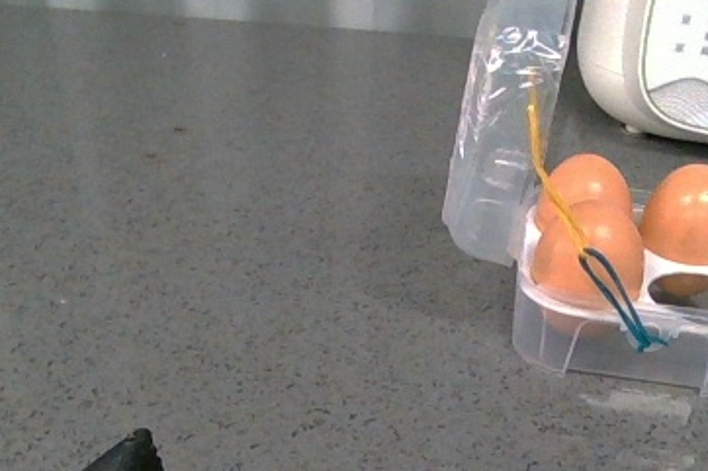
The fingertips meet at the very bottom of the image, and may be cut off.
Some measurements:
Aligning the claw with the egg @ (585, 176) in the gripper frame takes 6.6 centimetres right and 5.0 centimetres down.
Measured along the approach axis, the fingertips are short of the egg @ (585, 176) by 22.9 centimetres.
